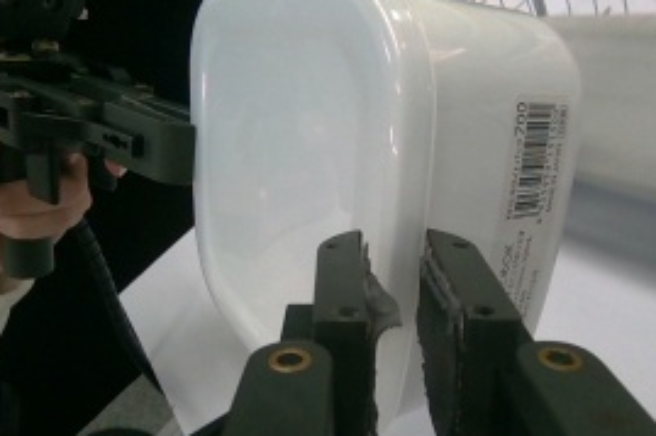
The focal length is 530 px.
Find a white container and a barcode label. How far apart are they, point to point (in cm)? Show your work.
White container: at (376, 91), depth: about 10.2 cm
Barcode label: at (540, 118), depth: about 13.3 cm
Difference in the image plane: about 4.3 cm
Depth difference = 13.3 - 10.2 = 3.1 cm
Distance = sqrt(difference in the image plane^2 + depth difference^2) = sqrt(4.3^2 + 3.1^2) = 5.3 cm
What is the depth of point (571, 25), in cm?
42.2
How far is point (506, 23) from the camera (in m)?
0.131
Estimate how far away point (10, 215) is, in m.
0.246
